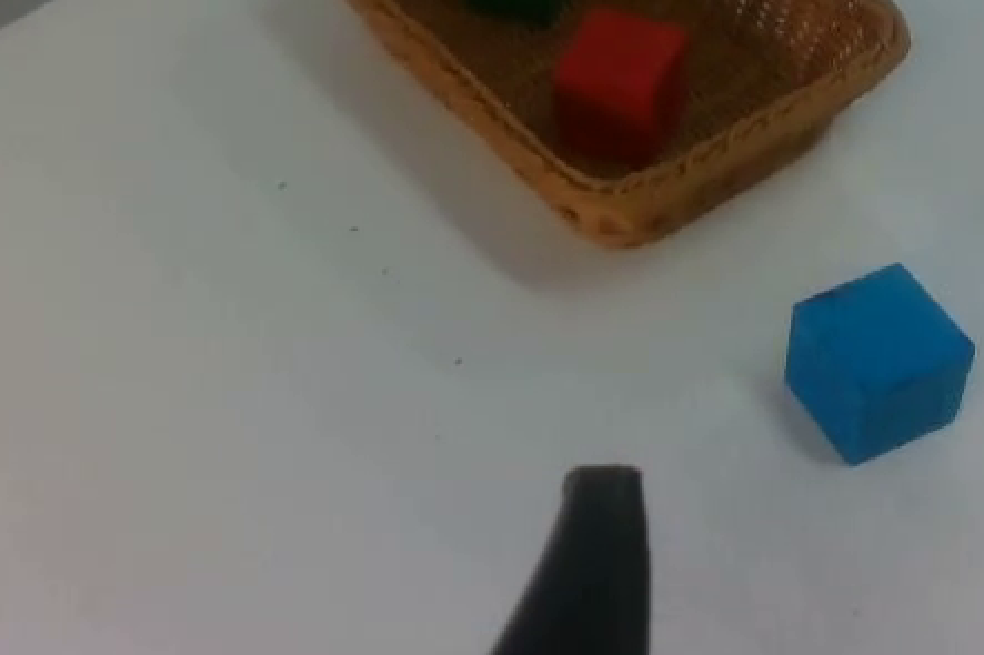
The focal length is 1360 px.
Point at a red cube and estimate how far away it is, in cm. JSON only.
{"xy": [618, 83], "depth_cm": 61.2}
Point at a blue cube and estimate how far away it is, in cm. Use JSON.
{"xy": [880, 360], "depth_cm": 51.1}
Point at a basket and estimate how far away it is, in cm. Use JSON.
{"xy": [796, 38], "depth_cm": 67.8}
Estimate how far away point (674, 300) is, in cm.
60.0
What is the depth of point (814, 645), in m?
0.48
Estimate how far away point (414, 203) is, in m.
0.65
